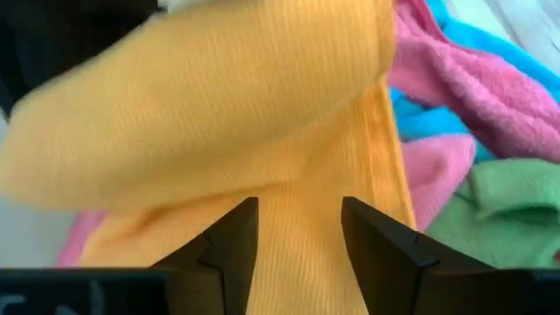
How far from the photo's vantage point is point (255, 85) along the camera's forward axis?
8.9 centimetres

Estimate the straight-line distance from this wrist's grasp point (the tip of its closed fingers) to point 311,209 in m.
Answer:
0.027

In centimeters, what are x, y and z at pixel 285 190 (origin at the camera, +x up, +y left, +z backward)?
(-1.5, -0.4, -13.9)

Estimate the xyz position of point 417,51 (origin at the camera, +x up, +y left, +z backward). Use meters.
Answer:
(0.072, -0.093, -0.187)

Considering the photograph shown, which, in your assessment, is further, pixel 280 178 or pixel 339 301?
pixel 280 178

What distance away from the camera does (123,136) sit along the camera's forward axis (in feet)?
0.314

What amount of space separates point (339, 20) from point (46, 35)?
0.100m

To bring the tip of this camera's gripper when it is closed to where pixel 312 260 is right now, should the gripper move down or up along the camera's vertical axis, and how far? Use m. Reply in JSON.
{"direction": "down", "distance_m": 0.025}

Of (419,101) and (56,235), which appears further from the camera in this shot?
(419,101)

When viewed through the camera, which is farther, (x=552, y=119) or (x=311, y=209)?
(x=552, y=119)

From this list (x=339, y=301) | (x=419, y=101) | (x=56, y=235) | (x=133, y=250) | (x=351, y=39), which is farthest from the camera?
(x=419, y=101)

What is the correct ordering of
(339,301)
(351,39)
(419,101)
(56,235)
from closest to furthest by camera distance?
(351,39), (339,301), (56,235), (419,101)

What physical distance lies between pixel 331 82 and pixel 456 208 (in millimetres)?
94

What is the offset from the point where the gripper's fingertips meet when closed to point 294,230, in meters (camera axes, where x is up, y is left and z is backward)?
(-0.014, 0.003, -0.021)

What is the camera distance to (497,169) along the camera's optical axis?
14.7 centimetres

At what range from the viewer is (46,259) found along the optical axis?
0.499 ft

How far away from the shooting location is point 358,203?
0.099 m

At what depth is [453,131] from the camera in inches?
6.52

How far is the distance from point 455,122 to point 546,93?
7.1cm

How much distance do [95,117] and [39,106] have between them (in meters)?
0.024

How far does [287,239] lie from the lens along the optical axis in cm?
12.8

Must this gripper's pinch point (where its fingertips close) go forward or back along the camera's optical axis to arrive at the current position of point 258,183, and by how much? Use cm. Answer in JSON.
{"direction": "forward", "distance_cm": 2.6}

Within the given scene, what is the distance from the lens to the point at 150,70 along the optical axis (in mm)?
90

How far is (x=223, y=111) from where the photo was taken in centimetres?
9.3

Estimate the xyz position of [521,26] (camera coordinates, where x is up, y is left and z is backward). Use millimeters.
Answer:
(144, -265, -305)

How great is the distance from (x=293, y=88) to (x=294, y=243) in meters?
0.071

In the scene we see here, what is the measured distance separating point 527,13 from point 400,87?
0.865 feet
